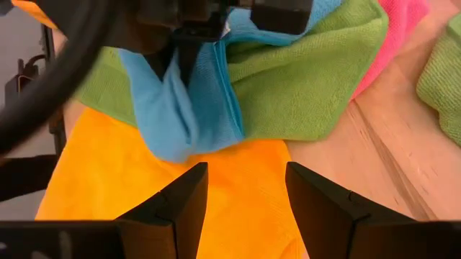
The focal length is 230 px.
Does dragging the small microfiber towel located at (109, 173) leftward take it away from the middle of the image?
yes
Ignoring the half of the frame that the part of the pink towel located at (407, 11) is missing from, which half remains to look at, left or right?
right
